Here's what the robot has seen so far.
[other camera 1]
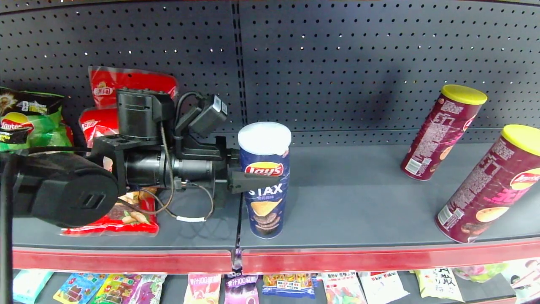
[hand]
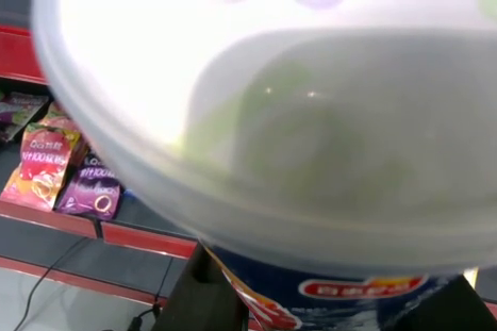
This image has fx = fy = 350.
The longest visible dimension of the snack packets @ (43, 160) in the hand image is 16.0 centimeters.
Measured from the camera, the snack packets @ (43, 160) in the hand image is 67.9 centimeters away.
